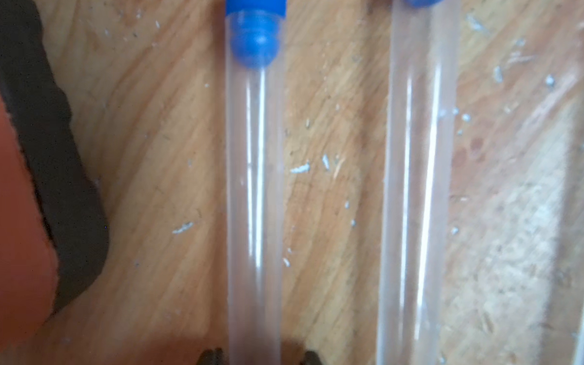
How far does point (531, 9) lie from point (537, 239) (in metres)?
0.055

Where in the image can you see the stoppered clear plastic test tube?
[252,205]

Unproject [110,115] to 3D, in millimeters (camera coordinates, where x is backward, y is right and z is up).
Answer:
(-99, -57, 20)

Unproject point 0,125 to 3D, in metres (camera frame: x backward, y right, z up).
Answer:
(-0.065, -0.063, 0.011)

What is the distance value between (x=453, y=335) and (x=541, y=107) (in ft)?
0.199

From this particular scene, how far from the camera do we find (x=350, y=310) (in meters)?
0.096

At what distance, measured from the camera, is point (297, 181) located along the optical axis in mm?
95

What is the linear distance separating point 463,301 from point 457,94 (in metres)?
0.052

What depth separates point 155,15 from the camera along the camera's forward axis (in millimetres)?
96

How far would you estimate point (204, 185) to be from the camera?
0.097 meters

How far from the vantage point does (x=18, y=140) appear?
0.228 ft

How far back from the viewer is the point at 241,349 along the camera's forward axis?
0.090 meters

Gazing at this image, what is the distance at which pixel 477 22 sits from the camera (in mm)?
89

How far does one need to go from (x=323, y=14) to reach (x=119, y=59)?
63 millimetres

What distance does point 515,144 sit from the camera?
0.090 metres
